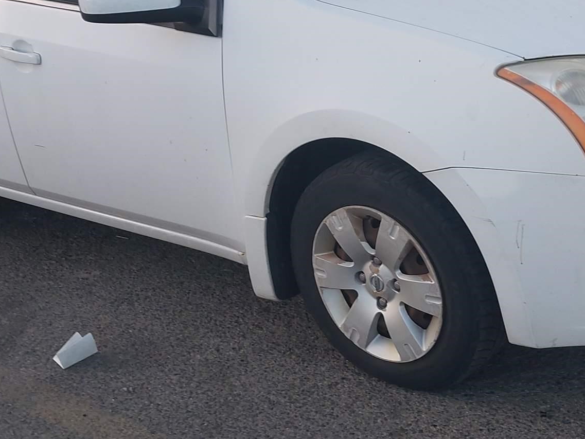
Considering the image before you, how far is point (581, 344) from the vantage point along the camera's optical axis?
115 inches

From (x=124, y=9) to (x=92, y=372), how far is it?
1230 mm

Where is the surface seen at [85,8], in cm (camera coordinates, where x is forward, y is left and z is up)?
(335, 61, 63)

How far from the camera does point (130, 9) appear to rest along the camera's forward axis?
3324mm

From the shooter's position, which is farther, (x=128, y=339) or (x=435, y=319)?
(x=128, y=339)

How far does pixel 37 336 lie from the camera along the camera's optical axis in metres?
4.09

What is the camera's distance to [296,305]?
402 centimetres

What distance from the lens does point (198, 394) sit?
355cm

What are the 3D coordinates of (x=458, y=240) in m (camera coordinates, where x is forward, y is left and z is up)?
(2.96, -0.44, -0.06)

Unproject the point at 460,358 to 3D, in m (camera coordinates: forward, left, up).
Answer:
(3.12, -0.47, -0.38)

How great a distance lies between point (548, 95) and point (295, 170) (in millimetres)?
885

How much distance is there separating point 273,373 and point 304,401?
0.22m

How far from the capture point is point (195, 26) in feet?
11.2

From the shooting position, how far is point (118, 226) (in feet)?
13.4

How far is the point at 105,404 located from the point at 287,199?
859mm

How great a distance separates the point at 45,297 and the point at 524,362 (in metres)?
1.93

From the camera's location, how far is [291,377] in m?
3.55

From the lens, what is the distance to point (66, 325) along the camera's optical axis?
415 centimetres

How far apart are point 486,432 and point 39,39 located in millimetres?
2040
